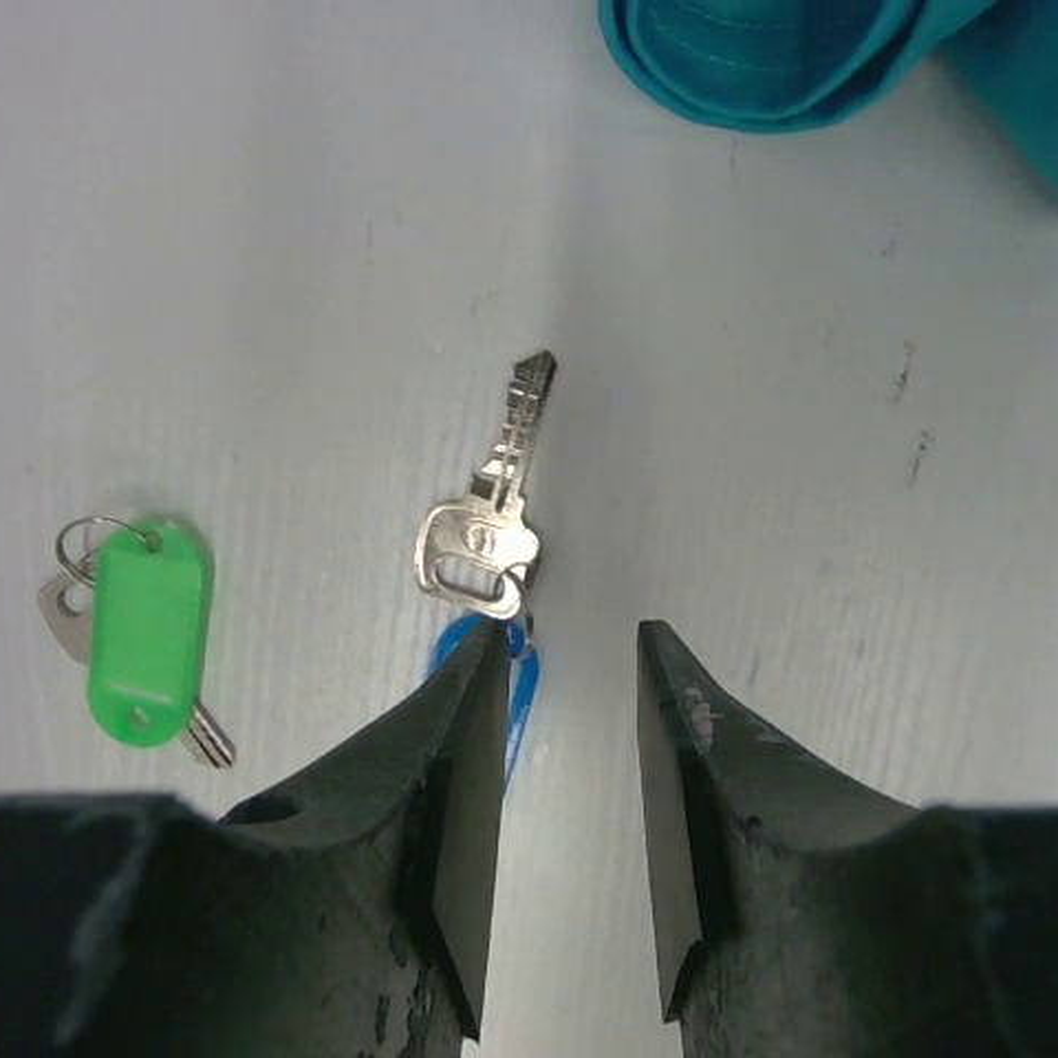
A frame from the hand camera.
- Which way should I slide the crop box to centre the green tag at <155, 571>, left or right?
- left
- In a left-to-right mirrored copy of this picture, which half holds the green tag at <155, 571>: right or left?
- right
